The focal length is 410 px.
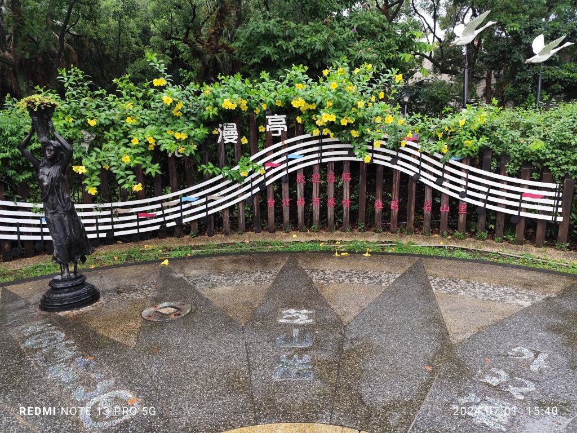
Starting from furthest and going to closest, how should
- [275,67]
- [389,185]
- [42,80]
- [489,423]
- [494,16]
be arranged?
1. [494,16]
2. [42,80]
3. [275,67]
4. [389,185]
5. [489,423]

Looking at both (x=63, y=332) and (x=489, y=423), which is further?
(x=63, y=332)

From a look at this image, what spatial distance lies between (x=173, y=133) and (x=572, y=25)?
18.4m

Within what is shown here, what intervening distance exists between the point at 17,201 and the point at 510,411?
5792 mm

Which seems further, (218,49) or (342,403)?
(218,49)

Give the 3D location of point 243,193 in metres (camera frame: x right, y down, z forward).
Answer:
(-0.68, -0.35, 6.18)

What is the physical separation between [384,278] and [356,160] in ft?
7.28

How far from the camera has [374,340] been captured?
3.17 meters

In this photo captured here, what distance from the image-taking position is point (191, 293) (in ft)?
13.8

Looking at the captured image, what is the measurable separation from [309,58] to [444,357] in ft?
23.1

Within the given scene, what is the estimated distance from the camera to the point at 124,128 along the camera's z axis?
5.73 meters

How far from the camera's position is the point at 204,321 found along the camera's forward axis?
3.55 metres

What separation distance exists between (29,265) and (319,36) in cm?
647

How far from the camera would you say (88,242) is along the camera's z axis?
407 cm

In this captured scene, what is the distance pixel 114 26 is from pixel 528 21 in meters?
18.4

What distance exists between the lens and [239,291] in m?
4.21

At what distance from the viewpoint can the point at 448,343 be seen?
10.2ft

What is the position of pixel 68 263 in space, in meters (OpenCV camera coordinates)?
(-2.09, 0.44, 3.93)

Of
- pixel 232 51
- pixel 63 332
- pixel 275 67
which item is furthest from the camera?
pixel 232 51

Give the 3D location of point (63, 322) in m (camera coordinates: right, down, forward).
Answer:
(-1.93, 0.91, 3.57)

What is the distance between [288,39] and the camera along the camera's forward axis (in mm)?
8547

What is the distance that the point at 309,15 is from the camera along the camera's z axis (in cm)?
977
